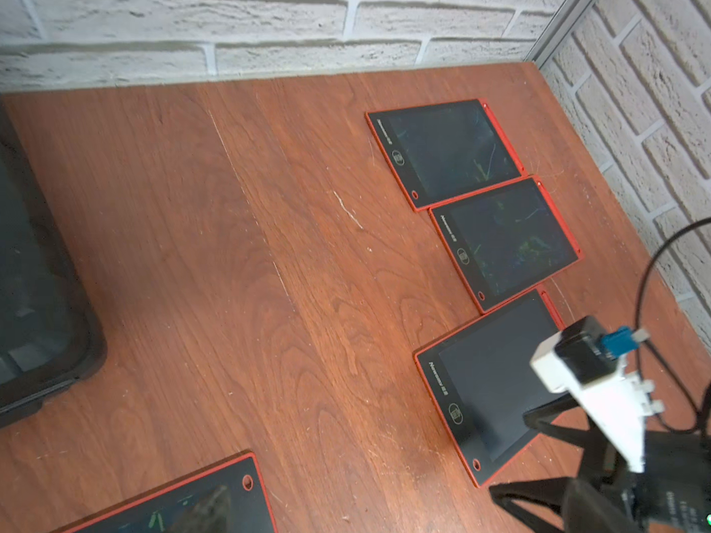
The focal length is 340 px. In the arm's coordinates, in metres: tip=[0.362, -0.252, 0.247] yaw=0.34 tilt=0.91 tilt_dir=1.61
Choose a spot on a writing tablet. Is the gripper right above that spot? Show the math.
Writing tablet: pixel (490, 377)
Where the gripper would land: (308, 462)
Offset right in the image ≈ 0.192 m
Offset up in the image ≈ 0.079 m
Image right, in the arm's axes = (cos(yaw), sin(yaw)) = (cos(0.34), sin(0.34)) = (0.943, 0.333)
Image up, in the arm's axes = (-sin(yaw), cos(yaw)) = (-0.333, 0.943)
Move = offset right · image right + offset up · image up = 0.192 · (0.943, 0.333) + 0.079 · (-0.333, 0.943) = (0.155, 0.138) m
Goal = tip + move = (0.362, -0.252) + (0.155, 0.138) = (0.517, -0.114) m
Length of the move = √(0.155² + 0.138²) = 0.208 m
Lined up (within 0.02 m)? 0.208 ≥ 0.02, so no
